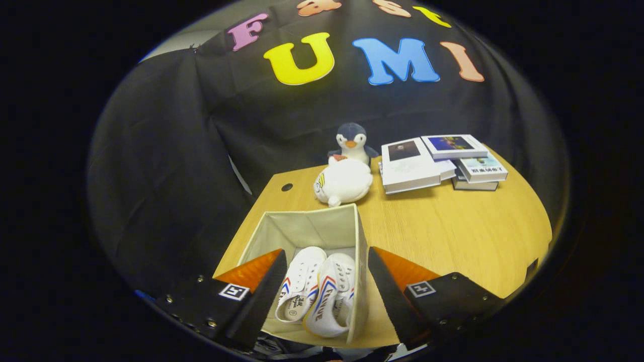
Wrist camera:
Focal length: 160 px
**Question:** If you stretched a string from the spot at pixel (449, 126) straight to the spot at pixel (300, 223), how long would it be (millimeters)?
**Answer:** Around 857 millimeters

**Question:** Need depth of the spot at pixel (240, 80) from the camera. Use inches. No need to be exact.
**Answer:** Around 23 inches

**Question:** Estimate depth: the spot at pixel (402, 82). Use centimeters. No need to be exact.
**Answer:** Around 54 centimeters

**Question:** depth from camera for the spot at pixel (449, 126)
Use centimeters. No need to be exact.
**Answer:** Around 61 centimeters

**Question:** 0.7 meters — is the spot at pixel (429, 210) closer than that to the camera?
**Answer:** Yes

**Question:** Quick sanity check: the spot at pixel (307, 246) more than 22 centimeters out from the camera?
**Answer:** Yes

